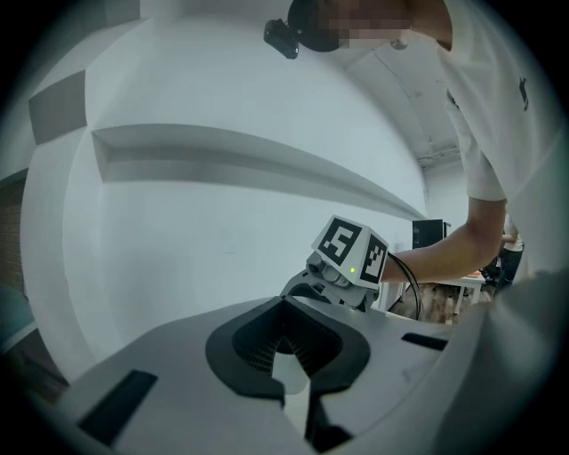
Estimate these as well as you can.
The 3D distance between point x=318, y=243 and point x=342, y=276 comes to 5.9 centimeters.
The distance between the lens and point x=396, y=176 is 103.9 centimeters.
The vector from point x=333, y=113 to point x=282, y=168 has a length of 50.2 centimeters.
